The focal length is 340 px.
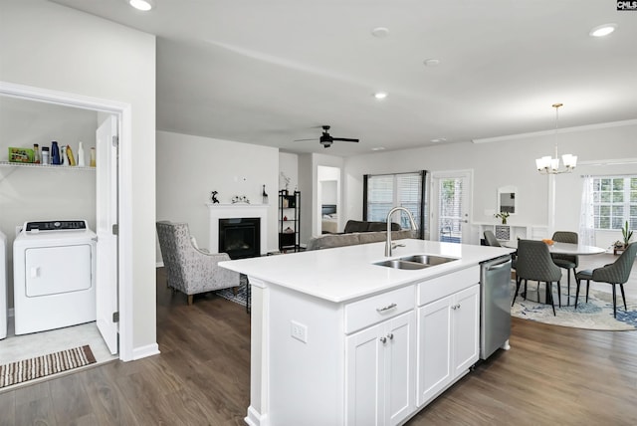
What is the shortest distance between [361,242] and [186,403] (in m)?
3.03

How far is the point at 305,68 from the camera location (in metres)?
3.39

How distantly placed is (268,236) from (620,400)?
6.88 metres

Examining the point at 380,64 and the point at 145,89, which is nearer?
the point at 145,89

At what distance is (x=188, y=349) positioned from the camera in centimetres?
296

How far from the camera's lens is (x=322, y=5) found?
2.30 meters

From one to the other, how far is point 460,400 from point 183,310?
3.13m

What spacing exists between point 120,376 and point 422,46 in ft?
11.6

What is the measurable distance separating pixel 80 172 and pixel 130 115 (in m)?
2.02

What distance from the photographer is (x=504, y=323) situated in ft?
9.60

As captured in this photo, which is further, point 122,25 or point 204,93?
point 204,93

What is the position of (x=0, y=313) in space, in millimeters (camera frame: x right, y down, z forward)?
(-2850, 896, 3025)

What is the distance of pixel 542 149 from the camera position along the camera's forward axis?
6.30 metres

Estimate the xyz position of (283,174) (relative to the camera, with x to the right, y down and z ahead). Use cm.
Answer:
(-93, -101, 891)

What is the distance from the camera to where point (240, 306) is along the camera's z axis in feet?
13.9

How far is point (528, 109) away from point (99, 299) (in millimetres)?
5798

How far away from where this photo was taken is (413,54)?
9.99 feet

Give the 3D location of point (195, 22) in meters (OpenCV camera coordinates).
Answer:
(-0.93, -1.44, 2.55)

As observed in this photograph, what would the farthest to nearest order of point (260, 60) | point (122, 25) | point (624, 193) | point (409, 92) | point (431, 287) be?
1. point (624, 193)
2. point (409, 92)
3. point (260, 60)
4. point (122, 25)
5. point (431, 287)

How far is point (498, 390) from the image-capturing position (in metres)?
2.36

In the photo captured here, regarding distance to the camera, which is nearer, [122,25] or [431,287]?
[431,287]

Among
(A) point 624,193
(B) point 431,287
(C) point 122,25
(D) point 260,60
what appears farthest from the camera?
(A) point 624,193

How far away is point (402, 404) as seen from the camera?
1.88 meters
